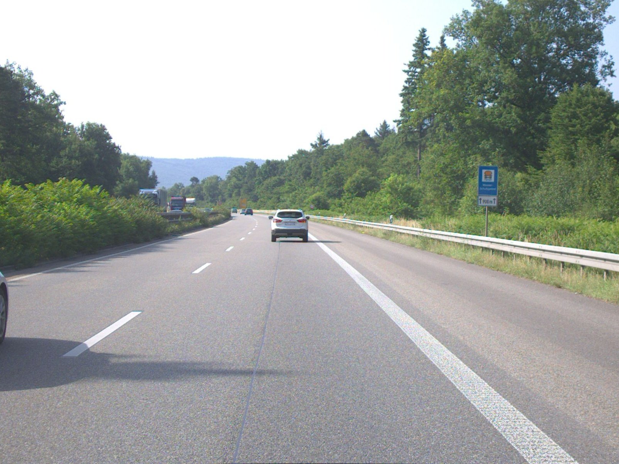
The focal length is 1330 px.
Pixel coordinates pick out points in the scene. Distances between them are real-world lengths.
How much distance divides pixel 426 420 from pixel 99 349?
5746 mm

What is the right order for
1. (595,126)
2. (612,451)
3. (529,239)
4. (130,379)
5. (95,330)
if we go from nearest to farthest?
(612,451)
(130,379)
(95,330)
(529,239)
(595,126)

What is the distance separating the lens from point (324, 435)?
8981 mm

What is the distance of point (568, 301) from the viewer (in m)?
22.0

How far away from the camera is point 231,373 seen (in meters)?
12.2

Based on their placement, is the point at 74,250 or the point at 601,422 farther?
the point at 74,250

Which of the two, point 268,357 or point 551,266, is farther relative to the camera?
point 551,266

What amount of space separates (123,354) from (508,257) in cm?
2399

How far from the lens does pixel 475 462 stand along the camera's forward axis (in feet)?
26.2

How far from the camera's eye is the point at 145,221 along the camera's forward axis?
59.5 m

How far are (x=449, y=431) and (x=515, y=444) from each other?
25.7 inches

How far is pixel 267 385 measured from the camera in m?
11.5

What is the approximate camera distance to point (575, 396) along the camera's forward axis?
35.7ft

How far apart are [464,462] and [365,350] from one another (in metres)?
6.45

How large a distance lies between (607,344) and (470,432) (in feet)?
21.1

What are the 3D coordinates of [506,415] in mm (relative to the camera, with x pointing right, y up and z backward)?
(1467, -1357, -9888)

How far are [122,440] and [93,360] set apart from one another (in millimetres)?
4557

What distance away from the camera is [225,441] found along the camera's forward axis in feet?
28.1

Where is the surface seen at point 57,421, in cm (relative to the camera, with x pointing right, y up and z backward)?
(-179, -134, -942)

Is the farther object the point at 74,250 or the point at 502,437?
the point at 74,250

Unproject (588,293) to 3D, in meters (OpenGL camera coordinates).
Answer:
(5.12, -1.12, -24.33)

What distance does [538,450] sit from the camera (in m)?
8.49

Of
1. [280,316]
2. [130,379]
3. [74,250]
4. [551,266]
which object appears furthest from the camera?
[74,250]
